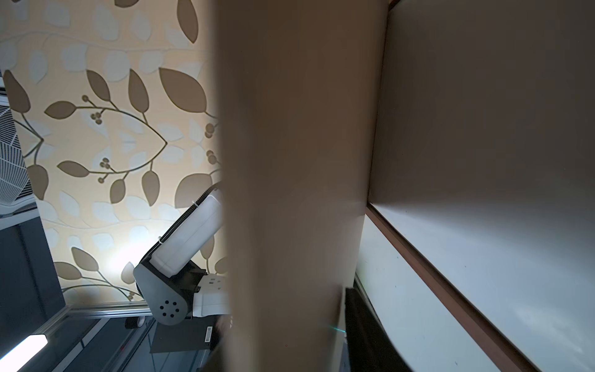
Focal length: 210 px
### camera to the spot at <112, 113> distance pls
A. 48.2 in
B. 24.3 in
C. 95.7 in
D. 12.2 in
B.

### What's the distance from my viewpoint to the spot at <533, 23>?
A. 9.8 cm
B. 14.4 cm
B.

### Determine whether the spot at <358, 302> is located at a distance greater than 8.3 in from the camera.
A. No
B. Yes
A.

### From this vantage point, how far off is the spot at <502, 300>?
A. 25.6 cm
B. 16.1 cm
B.

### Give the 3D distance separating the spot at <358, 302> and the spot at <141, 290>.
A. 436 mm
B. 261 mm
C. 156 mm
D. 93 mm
A.

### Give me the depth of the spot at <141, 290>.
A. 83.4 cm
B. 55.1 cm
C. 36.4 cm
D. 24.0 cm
C.

